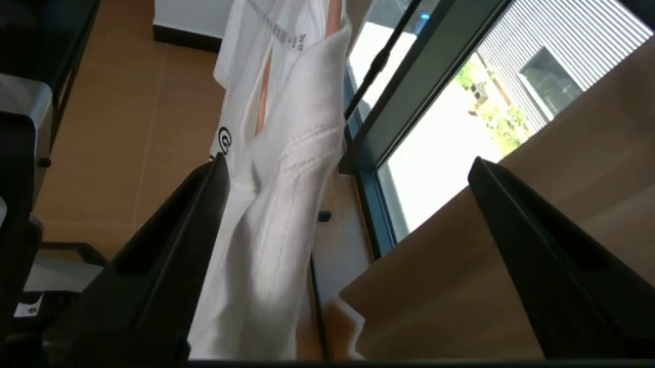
**Question:** How far away does the spot at pixel (374, 128) sit from the point where this was shot? In cm, please. Just the number.
**Answer:** 140.8

**Question:** distance camera the spot at pixel (495, 143)
In cm, please. Just the number.
**Answer:** 105.4

**Question:** Which is the more faraway one, the spot at pixel (626, 204) or the spot at pixel (311, 338)?
**Answer:** spot at pixel (311, 338)

